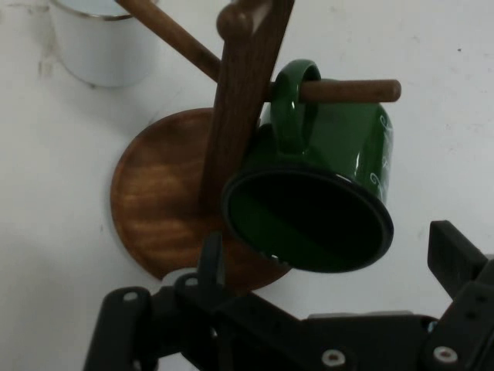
Input: Is the peg closest to the right or left edge of the photo? Format: JSON
Output: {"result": "right"}
Input: With the camera held level facing north, which way from centre lies the peg, east or west? Format: JSON
Output: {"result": "east"}
Input: If the robot was trying to centre the green mug, did its aim overshoot to the right? Format: JSON
Output: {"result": "no"}
